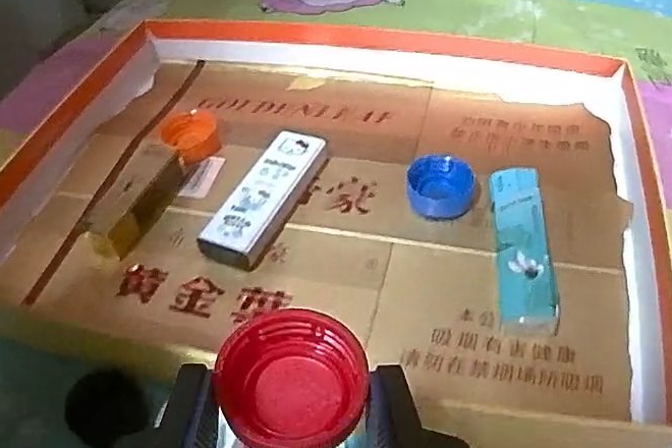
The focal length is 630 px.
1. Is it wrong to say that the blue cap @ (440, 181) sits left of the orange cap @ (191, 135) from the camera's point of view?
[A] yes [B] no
A
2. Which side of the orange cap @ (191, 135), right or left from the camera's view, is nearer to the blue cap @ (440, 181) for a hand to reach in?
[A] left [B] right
B
